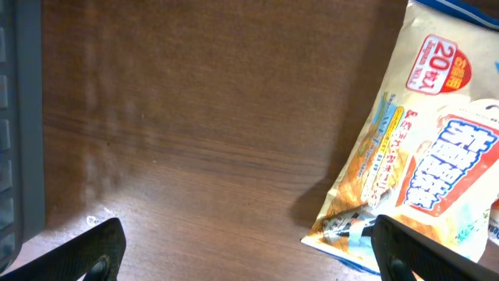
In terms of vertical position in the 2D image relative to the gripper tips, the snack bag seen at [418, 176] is further up.
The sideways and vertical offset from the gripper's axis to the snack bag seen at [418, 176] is 5.1 inches to the right and 1.5 inches down.
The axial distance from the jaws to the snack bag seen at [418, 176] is 3.6 inches.
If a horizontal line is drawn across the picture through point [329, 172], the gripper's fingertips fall below it.
